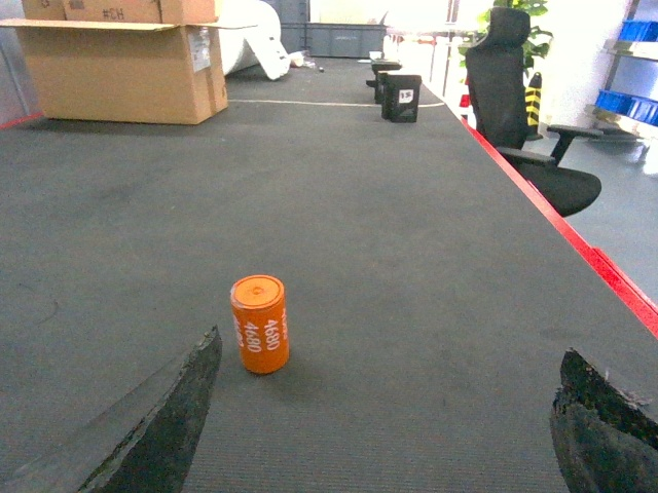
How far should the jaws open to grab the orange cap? 4.4 cm
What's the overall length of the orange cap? 9.0 cm
